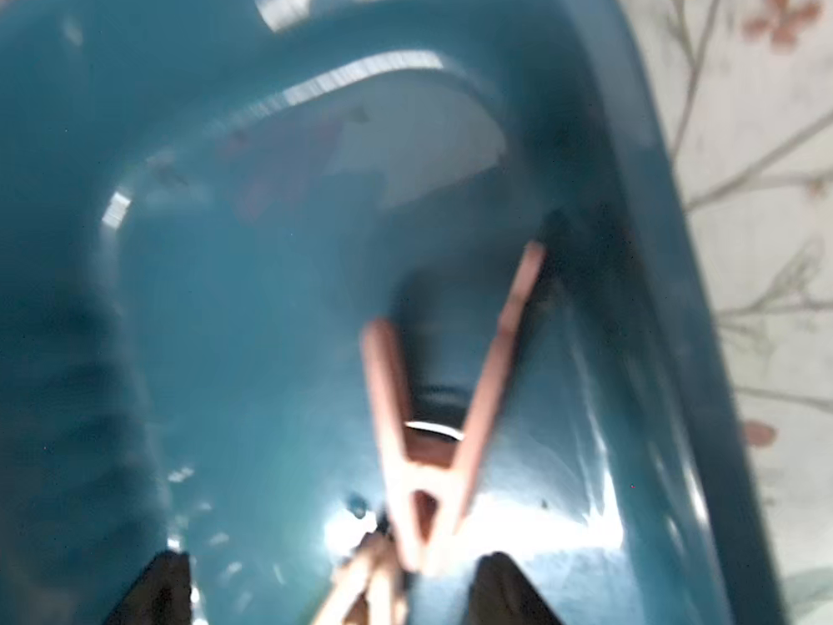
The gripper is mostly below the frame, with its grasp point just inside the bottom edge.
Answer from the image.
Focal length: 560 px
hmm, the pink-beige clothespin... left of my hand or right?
right
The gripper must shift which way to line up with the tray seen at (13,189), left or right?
left
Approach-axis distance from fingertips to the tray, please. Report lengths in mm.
78 mm
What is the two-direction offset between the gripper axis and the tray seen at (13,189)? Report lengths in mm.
87 mm to the left; 38 mm up
